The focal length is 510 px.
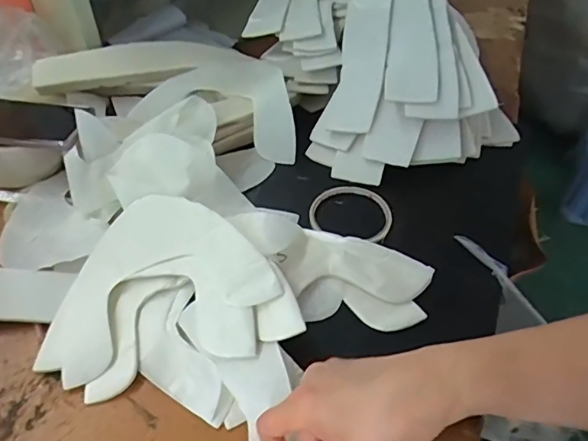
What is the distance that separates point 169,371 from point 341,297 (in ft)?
0.526

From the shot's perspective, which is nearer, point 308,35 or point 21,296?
point 21,296

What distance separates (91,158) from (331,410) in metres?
0.388

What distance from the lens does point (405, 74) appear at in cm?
56.8

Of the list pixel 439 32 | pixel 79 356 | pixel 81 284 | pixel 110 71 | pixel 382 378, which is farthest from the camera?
pixel 110 71

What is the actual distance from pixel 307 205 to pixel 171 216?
0.480 feet

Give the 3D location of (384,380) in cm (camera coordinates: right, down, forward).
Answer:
(5.5, 9.7, 30.7)

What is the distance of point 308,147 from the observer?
60.5 centimetres

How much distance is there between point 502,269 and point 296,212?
205 millimetres

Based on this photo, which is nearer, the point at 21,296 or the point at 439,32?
the point at 21,296

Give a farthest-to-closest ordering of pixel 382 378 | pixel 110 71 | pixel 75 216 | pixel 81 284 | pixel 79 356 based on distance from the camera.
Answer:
pixel 110 71
pixel 75 216
pixel 81 284
pixel 79 356
pixel 382 378

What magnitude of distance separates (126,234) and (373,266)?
9.39 inches

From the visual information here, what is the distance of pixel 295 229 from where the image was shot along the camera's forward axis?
482 millimetres

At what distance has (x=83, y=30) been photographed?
0.683 m

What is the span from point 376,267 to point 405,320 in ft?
0.176

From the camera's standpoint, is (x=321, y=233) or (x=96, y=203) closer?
(x=321, y=233)

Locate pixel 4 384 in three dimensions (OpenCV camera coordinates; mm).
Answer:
(-240, 135, 420)

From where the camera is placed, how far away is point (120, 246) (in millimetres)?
485

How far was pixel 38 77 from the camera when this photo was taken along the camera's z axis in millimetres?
640

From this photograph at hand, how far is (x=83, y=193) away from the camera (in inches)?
21.29

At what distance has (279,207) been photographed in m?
0.548

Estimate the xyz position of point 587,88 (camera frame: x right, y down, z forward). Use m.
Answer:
(0.921, -0.413, 1.596)

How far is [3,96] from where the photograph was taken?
62.2 cm
